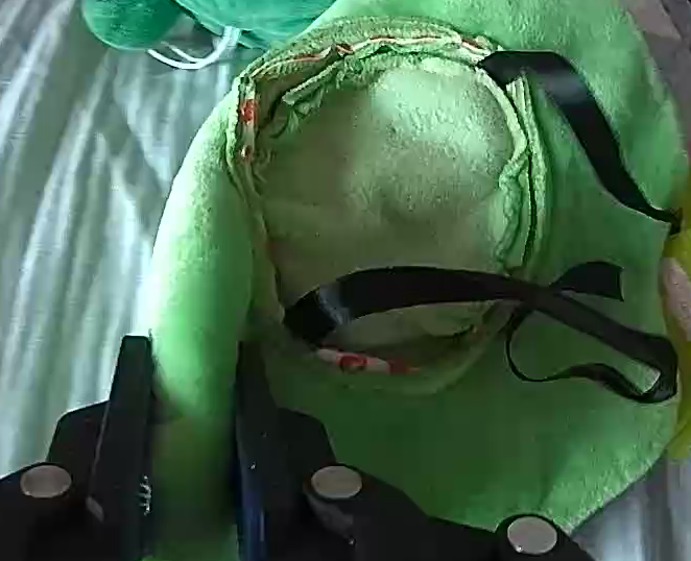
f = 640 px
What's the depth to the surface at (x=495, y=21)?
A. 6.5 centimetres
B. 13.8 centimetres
B. 13.8 centimetres

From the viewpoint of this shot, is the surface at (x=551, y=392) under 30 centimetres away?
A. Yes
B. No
A. Yes

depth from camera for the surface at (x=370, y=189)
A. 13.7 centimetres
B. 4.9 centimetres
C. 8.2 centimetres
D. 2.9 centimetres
A. 13.7 centimetres

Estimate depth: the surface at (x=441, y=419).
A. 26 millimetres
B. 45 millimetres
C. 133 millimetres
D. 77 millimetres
C. 133 millimetres

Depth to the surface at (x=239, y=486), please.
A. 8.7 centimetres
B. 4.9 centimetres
A. 8.7 centimetres

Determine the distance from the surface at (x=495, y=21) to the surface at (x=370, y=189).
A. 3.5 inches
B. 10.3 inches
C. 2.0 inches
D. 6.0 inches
C. 2.0 inches

